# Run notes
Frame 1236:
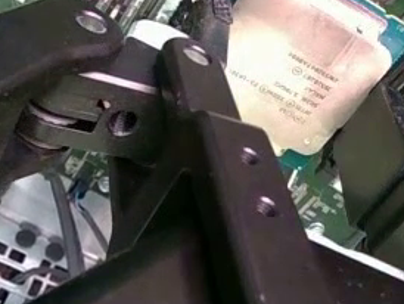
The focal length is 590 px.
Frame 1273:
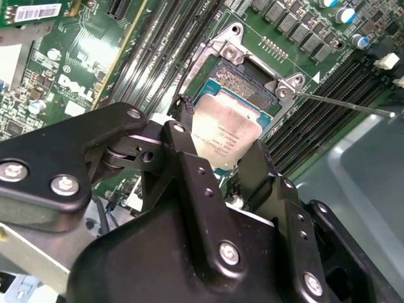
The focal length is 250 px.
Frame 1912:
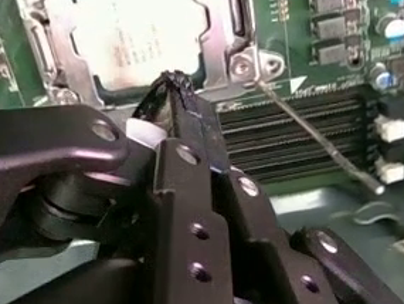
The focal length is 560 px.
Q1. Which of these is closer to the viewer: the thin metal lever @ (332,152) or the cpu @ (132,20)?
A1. cpu

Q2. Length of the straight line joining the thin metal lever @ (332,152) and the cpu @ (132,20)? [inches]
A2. 4.1

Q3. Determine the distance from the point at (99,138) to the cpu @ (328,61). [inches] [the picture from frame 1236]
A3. 2.6

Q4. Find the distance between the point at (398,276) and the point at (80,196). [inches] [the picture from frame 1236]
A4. 7.5

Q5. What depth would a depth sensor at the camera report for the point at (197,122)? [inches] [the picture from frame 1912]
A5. 5.9

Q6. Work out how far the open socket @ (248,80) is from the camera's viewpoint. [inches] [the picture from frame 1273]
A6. 6.9

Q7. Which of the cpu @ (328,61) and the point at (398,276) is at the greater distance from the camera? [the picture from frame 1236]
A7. cpu @ (328,61)

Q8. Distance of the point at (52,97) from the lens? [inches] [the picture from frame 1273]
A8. 7.5

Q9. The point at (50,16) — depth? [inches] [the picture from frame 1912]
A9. 7.9

